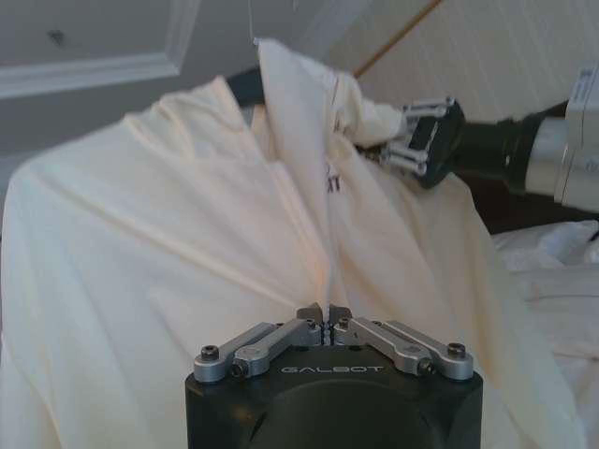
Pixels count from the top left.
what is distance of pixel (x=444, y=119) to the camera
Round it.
roughly 0.35 meters

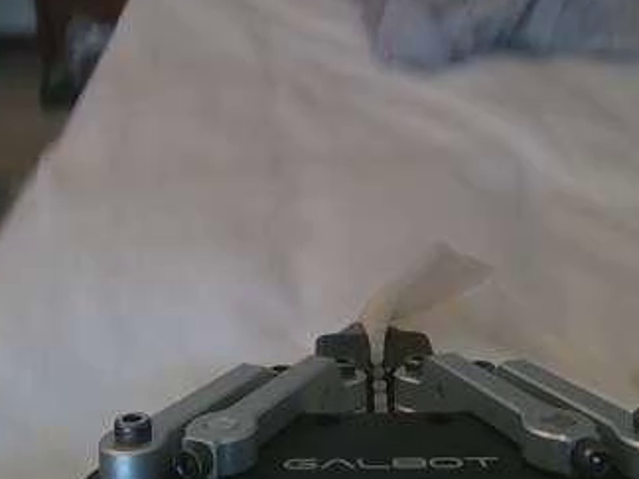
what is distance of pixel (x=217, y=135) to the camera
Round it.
roughly 0.63 meters

